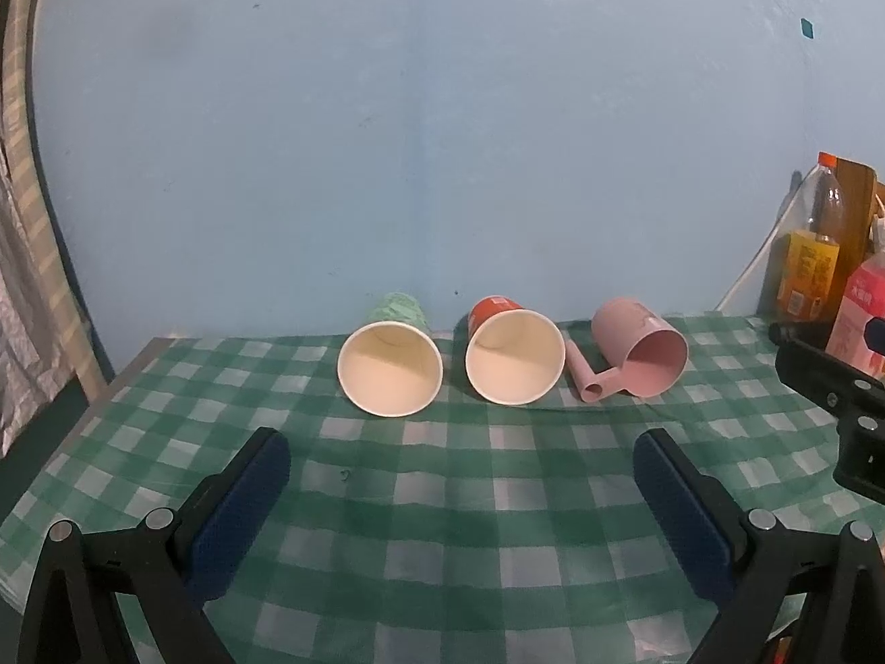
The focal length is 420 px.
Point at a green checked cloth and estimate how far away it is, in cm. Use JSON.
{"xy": [467, 562], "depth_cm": 21.8}
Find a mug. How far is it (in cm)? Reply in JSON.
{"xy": [621, 321], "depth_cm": 38.5}
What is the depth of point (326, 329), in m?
0.482
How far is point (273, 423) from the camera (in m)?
0.327
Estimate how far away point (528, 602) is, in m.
0.191
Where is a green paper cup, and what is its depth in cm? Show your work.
Location: (388, 364)
Edges: (339, 379), (432, 341)
Size in pixels = √((432 − 339)² + (379 − 341)²) = 100 px
Physical size ≈ 8.6 cm
Depth = focal length × physical size ÷ size in pixels = 420 × 8.6 ÷ 100 = 36.1 cm
